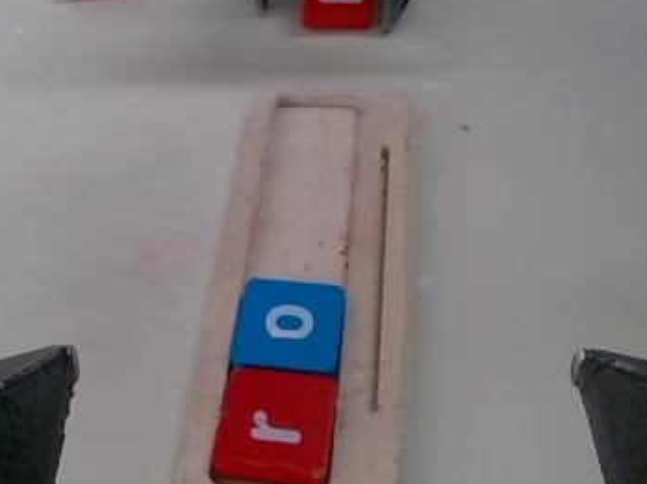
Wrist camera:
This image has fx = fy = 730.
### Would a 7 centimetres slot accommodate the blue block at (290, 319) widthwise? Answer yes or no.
yes

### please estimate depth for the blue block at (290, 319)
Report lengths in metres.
It's 0.215 metres away.

